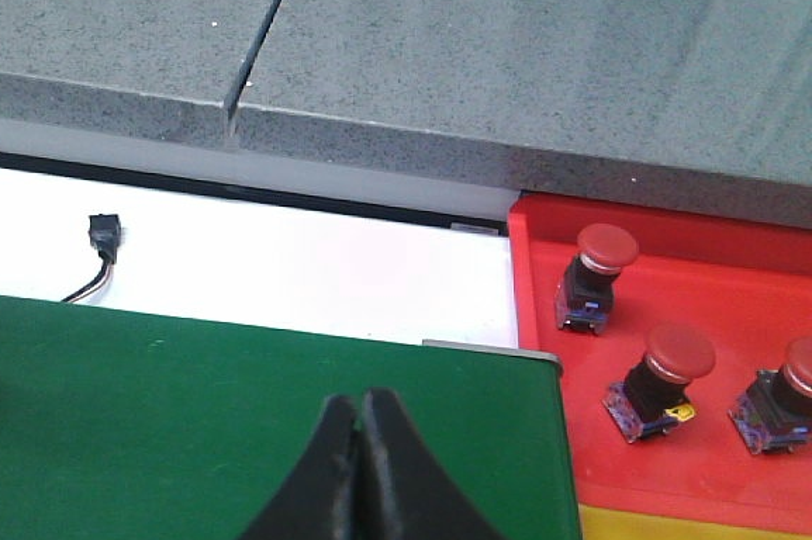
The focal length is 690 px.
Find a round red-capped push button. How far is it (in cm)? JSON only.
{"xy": [679, 350], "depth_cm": 38.4}
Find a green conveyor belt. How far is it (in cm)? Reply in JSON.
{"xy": [103, 446], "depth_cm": 32.6}
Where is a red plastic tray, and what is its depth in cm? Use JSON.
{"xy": [729, 277], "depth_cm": 53.9}
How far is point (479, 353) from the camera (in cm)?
38.2
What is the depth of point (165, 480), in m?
0.317
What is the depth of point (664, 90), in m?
0.552
